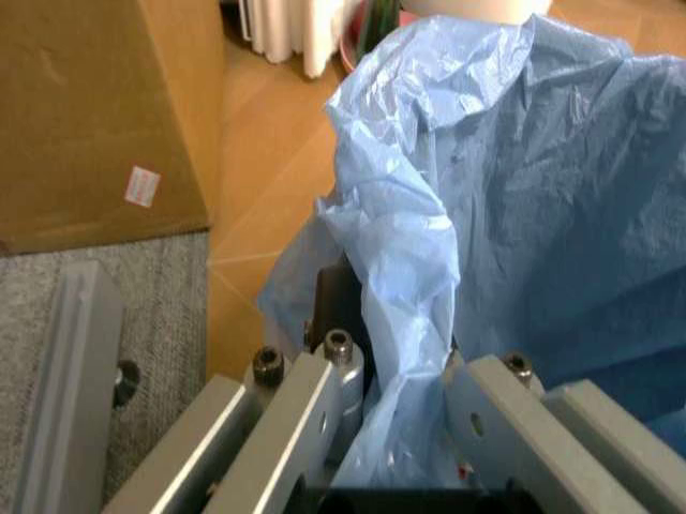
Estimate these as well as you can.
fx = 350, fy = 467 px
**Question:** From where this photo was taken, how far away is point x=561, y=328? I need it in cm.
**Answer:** 20.5 centimeters

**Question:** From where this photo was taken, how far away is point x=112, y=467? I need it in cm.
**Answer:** 35.0 centimeters

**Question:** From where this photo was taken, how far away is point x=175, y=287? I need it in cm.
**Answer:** 43.9 centimeters

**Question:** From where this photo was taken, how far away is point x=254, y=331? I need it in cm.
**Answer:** 42.3 centimeters

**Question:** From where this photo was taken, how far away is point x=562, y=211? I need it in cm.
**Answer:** 17.9 centimeters

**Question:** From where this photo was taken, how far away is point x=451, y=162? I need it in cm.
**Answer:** 15.4 centimeters

